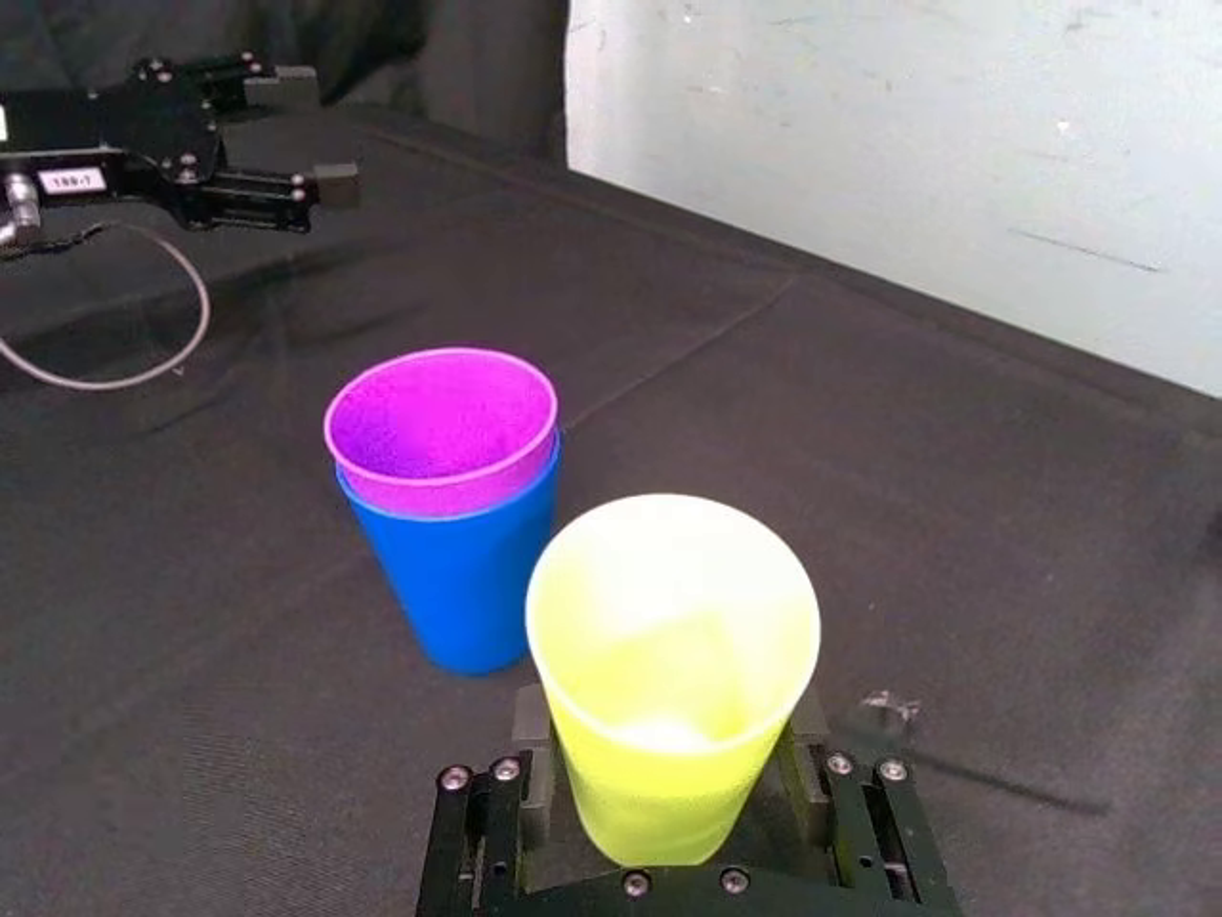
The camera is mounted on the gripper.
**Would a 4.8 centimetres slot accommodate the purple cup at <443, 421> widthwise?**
no

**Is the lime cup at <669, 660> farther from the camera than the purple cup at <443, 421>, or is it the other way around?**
the purple cup

